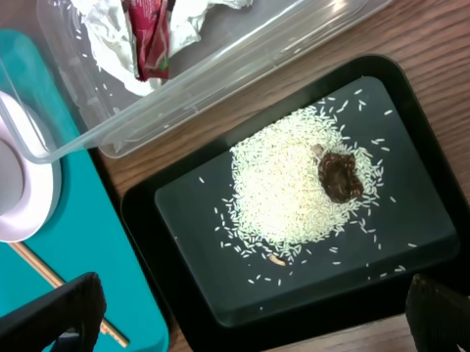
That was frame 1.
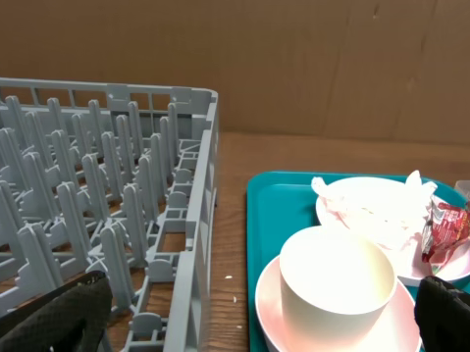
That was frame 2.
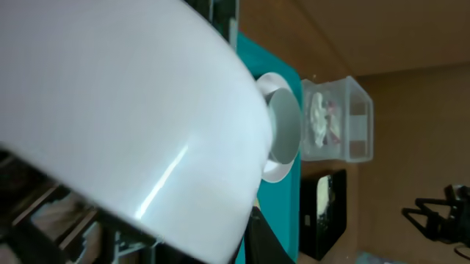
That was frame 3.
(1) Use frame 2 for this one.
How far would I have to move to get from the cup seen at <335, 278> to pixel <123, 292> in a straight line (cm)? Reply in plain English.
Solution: It comes to 16.1 cm.
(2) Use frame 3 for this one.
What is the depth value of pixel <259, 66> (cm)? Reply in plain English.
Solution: 40.5 cm or so.
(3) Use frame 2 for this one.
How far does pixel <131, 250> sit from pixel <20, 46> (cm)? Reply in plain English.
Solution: Around 44.2 cm.
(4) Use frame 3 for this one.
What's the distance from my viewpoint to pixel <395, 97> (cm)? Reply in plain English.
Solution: Roughly 100.9 cm from the viewpoint.
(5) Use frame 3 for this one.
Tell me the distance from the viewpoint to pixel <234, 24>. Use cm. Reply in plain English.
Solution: Somewhere near 18.9 cm.
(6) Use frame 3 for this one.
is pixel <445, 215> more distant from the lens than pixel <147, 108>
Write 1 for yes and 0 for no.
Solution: 1
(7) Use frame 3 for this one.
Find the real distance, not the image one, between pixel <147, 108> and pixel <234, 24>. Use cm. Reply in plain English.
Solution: Roughly 14.8 cm in a straight line.
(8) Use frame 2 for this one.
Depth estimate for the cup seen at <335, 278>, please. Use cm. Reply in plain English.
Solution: 21.0 cm from the camera.
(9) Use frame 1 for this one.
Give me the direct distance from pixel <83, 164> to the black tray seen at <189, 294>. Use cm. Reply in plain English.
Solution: Straight line: 18.9 cm.
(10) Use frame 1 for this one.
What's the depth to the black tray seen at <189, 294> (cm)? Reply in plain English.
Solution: Around 33.7 cm.
